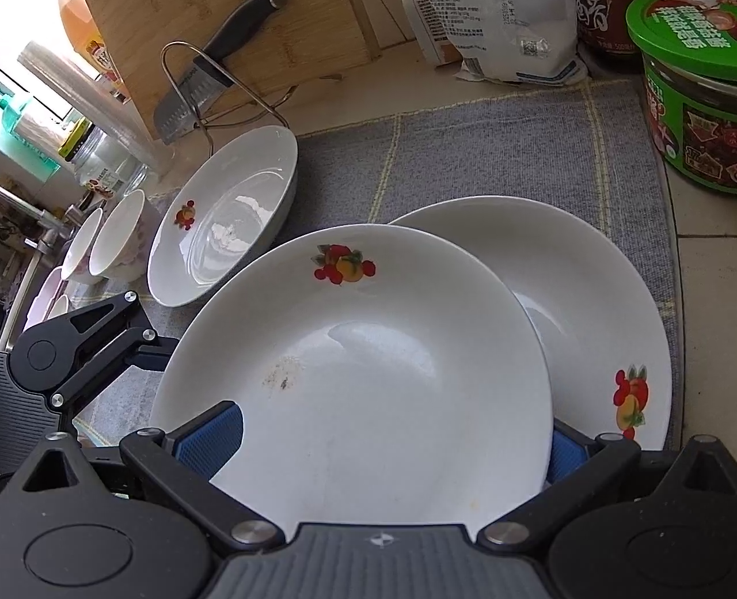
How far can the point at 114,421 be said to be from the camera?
0.337 meters

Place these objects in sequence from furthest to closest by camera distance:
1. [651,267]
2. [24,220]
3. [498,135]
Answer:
[24,220] → [498,135] → [651,267]

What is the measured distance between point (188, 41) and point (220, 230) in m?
0.198

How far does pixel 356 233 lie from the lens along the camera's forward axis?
173 mm

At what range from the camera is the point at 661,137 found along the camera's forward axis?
0.172m

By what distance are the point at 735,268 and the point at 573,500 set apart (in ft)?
0.537

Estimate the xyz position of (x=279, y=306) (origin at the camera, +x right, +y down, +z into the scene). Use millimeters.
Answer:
(-39, 3, 186)

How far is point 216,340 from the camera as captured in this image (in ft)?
0.609

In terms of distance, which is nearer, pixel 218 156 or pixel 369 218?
pixel 369 218

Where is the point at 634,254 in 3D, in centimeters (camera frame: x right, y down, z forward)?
(12.5, -2.2, 17.2)

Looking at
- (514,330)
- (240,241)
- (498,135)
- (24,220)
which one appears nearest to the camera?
(514,330)

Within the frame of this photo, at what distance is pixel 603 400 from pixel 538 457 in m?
0.065

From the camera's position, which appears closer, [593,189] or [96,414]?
[593,189]

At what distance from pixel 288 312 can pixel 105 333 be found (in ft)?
0.356

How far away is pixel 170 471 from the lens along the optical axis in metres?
0.073

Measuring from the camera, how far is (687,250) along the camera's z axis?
0.525ft

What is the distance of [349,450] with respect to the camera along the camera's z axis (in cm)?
15.5

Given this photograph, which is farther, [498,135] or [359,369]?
[498,135]

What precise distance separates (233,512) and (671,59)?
0.676 ft

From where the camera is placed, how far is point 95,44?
43.1cm

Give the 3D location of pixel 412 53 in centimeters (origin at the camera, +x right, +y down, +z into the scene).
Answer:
(4.0, -23.5, 35.8)

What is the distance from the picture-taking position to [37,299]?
2.462 feet

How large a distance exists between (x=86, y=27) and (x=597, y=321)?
0.671 m
